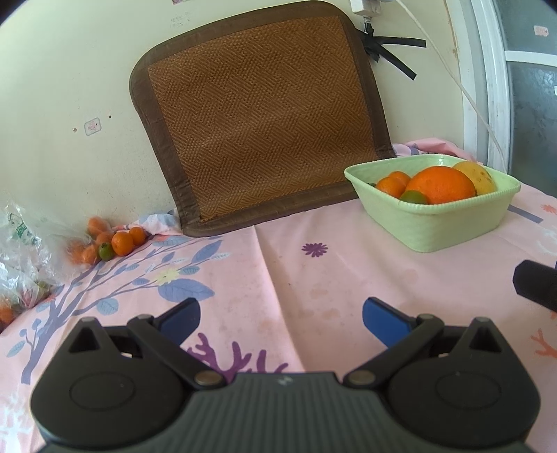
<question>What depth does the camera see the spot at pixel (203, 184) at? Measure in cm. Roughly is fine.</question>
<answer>40 cm</answer>
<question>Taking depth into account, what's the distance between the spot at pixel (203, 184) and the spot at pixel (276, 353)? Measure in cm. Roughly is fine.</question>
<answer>32 cm</answer>
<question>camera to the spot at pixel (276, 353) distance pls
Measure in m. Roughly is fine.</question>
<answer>0.15 m</answer>
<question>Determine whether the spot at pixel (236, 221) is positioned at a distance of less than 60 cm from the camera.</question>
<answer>yes</answer>
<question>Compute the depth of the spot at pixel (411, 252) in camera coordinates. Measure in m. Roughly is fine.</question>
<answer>0.21 m</answer>
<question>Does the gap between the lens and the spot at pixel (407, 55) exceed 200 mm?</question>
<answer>yes</answer>
